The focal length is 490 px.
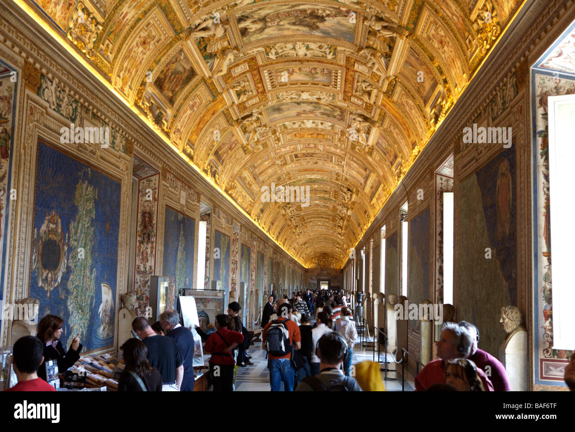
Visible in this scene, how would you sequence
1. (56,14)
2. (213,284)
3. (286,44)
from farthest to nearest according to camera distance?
(213,284)
(286,44)
(56,14)

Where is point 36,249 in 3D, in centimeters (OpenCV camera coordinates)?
(-426, 57, 837)

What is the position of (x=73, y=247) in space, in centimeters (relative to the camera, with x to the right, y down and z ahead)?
(-425, 61, 978)

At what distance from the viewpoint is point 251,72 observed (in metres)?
17.3

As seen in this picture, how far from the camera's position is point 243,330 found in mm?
12737

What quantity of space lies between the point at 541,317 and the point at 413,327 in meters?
9.34

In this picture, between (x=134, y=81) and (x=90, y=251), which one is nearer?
(x=90, y=251)

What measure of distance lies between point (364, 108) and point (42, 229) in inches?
554

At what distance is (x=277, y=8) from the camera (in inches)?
540

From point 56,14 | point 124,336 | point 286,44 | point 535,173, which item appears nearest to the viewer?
point 535,173

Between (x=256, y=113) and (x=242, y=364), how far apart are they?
1023cm

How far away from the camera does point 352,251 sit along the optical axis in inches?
2021

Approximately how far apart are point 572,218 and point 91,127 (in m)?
9.21

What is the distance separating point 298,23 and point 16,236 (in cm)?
1026

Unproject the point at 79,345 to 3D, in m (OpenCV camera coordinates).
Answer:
(-2.89, 1.79, 6.84)

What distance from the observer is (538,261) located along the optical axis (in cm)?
736

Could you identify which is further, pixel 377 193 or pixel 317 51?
pixel 377 193

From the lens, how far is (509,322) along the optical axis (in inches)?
295

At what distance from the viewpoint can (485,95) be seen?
32.9 ft

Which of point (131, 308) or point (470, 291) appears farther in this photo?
point (131, 308)

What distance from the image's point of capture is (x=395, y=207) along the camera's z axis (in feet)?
73.4

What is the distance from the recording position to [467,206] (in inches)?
436

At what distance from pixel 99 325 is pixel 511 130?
30.5ft
